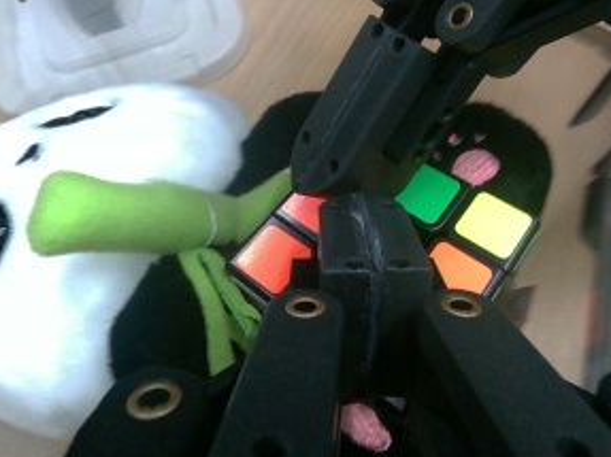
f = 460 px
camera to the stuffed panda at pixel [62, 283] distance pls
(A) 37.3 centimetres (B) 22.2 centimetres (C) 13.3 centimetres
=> (C) 13.3 centimetres
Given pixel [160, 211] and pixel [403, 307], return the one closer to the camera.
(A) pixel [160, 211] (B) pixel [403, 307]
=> (B) pixel [403, 307]
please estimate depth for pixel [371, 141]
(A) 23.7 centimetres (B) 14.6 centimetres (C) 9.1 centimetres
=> (C) 9.1 centimetres
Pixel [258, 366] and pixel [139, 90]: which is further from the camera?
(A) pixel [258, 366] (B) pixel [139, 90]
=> (B) pixel [139, 90]
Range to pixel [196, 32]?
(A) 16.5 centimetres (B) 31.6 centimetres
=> (B) 31.6 centimetres
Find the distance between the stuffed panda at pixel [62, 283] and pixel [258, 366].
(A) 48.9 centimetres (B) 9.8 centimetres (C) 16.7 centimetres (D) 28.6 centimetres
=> (B) 9.8 centimetres
